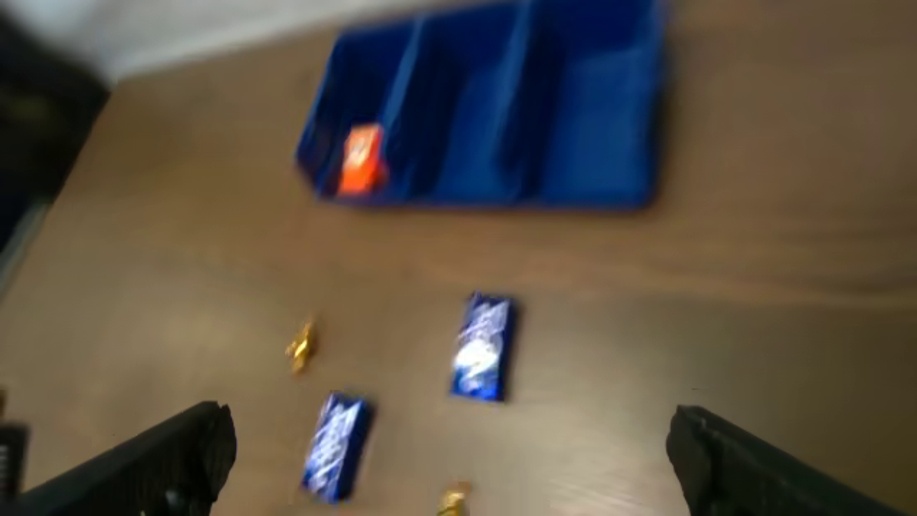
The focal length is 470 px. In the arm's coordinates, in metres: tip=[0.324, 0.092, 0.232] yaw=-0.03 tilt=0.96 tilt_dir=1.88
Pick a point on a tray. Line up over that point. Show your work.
Tray: pixel (588, 99)
Spot straight below the gripper: (620, 442)
Gap right in the image ~ 0.004 m
Gap up in the image ~ 0.268 m
Image right, in the arm's axes = (cos(yaw), sin(yaw)) = (cos(-0.03), sin(-0.03)) = (1.000, -0.030)
Image up, in the arm's axes = (-sin(yaw), cos(yaw)) = (0.030, 1.000)
Move = gap right * image right + gap up * image up = 0.004 * (1.000, -0.030) + 0.268 * (0.030, 1.000) = (0.012, 0.268) m
Goal = tip + move = (0.324, 0.092) + (0.012, 0.268) = (0.336, 0.360) m
Length of the move = sqrt(0.012**2 + 0.268**2) = 0.268 m
Lined up before moving (within 0.02 m)? 0.268 >= 0.02, so no
